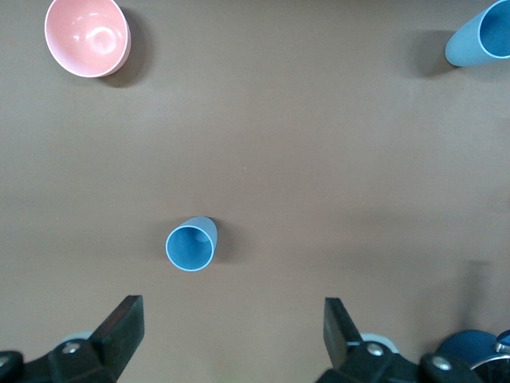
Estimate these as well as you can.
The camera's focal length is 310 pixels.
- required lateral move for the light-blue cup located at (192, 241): left
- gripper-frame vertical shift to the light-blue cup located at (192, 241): down 0.080 m
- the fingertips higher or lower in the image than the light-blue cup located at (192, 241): lower
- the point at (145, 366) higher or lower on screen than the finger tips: lower
